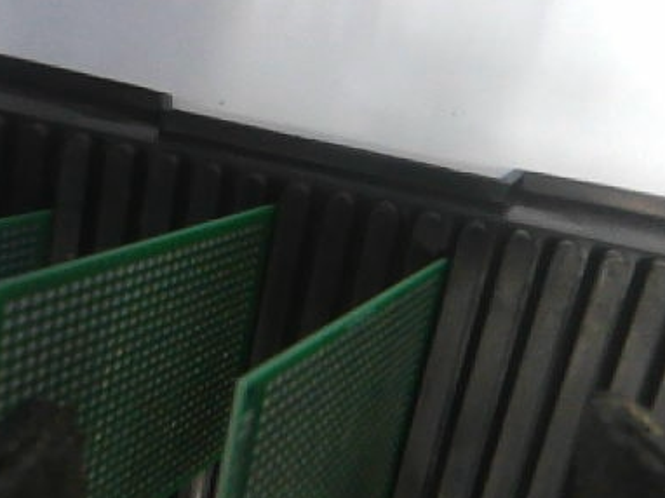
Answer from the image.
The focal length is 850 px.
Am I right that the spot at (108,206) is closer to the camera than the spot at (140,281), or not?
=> No
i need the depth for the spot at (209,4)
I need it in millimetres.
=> 207
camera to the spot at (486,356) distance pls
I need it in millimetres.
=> 182
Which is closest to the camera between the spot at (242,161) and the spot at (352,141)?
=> spot at (242,161)
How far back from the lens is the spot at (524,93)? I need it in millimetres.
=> 203
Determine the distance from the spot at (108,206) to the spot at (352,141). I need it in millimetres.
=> 62
